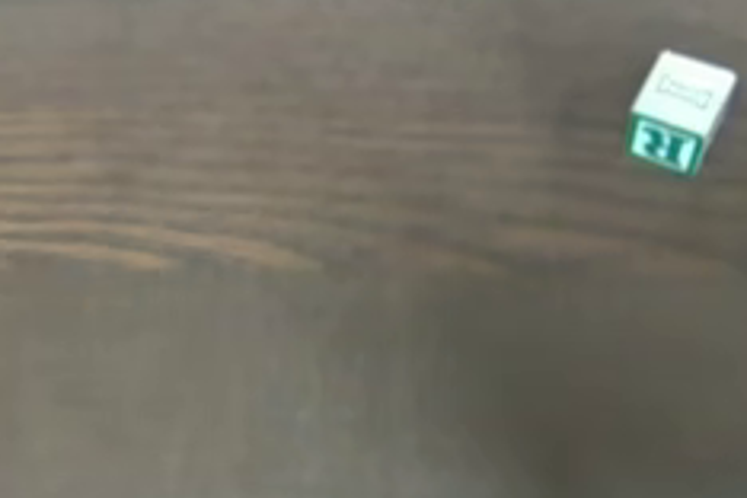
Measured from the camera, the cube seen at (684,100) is 38.6 centimeters away.
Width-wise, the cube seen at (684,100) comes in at 3.0 centimeters.
